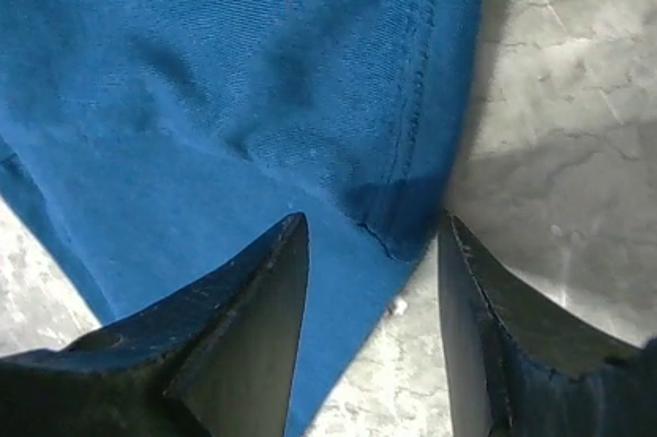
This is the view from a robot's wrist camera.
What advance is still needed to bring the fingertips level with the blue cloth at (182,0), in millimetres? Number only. 49
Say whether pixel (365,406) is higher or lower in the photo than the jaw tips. lower
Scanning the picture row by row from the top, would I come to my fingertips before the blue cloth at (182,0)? no
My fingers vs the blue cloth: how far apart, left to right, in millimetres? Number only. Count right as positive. -49
